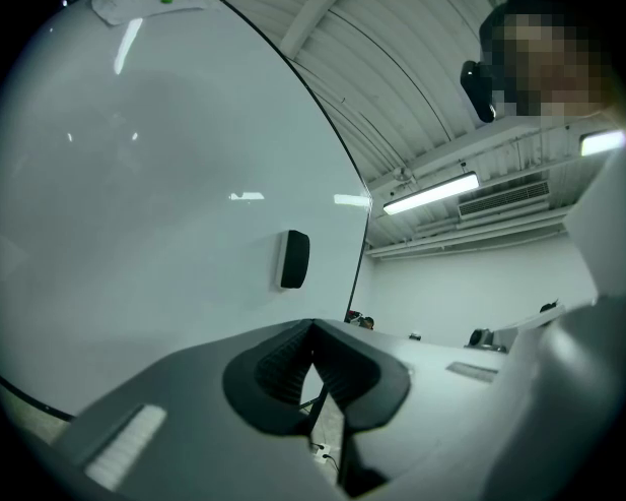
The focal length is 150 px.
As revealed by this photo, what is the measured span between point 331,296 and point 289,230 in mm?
247

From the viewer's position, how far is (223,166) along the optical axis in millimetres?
191

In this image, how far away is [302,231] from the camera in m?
0.33

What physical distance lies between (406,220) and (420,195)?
3.116ft

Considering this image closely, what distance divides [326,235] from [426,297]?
8.259 ft

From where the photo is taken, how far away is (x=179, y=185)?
149 mm

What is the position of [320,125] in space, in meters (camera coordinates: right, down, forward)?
(0.020, -0.349, 0.356)

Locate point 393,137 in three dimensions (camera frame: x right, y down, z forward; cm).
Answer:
(78.9, -110.8, 119.6)

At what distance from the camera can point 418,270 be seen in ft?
7.47

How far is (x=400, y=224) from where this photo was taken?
2.35 meters

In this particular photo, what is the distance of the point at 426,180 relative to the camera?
145.5 centimetres

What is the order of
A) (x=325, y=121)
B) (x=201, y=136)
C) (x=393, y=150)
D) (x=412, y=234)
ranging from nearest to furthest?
(x=201, y=136) → (x=325, y=121) → (x=393, y=150) → (x=412, y=234)

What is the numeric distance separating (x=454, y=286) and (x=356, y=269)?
2.29 m

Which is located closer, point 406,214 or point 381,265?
point 406,214

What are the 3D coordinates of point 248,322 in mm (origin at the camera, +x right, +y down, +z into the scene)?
(-113, 126, 242)

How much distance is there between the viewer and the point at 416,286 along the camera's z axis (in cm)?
222.3

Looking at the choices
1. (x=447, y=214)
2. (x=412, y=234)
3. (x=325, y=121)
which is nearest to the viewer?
(x=325, y=121)

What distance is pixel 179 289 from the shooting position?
159 mm

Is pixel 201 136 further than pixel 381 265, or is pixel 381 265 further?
pixel 381 265

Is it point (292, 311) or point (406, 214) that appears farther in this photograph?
point (406, 214)

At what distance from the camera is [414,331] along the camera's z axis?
1993 millimetres

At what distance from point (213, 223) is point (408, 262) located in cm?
294.3

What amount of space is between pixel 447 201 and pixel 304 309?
231.3 cm
